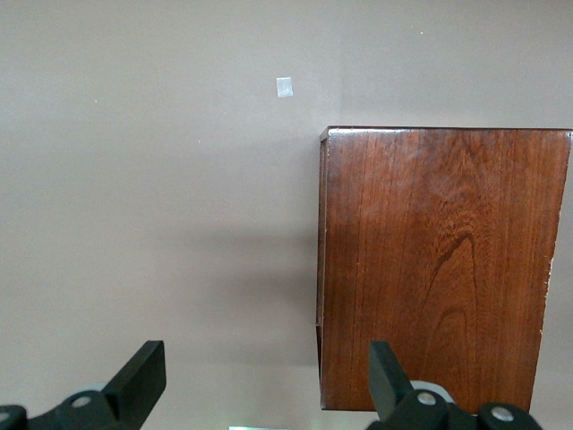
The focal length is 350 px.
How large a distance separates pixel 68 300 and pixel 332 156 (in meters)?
0.576

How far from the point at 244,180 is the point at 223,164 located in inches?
1.77

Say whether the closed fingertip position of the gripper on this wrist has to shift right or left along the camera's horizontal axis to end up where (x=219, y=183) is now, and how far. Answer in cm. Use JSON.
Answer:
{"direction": "left", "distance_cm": 10.8}

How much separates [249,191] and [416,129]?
309 mm

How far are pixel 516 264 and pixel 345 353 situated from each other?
0.721 feet

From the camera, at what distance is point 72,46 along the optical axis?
1.835ft

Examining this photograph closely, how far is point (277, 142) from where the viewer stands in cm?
57.7

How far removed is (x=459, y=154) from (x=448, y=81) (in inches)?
9.74

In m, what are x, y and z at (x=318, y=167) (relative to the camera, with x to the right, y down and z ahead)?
(0.048, -0.085, 0.582)

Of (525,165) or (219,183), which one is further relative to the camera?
(219,183)

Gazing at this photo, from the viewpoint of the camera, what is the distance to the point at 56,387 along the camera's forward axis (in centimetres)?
67.8

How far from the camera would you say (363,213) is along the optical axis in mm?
382

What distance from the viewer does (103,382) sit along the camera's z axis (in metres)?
0.671

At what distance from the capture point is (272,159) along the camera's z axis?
22.91 inches

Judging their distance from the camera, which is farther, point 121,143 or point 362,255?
point 121,143

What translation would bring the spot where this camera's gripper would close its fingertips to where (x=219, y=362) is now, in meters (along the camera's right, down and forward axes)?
(-0.121, 0.209, 0.489)

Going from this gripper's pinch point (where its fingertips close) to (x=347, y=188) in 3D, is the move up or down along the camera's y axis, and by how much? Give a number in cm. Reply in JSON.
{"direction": "up", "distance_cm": 9.5}

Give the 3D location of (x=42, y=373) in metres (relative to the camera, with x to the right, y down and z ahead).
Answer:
(-0.482, 0.301, 0.672)

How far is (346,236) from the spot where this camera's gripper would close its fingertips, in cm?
23.9

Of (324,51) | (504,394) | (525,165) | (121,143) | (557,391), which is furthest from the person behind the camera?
(557,391)

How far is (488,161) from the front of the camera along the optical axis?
1.207ft

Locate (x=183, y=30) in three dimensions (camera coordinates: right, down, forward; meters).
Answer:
(-0.168, -0.300, 0.549)

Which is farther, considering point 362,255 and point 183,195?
point 183,195

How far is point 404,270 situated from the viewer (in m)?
0.393

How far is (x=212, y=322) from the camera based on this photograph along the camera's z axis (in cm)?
63.8

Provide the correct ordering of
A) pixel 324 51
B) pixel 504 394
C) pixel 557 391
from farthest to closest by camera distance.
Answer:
pixel 557 391 → pixel 324 51 → pixel 504 394

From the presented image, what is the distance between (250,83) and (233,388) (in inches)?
21.86
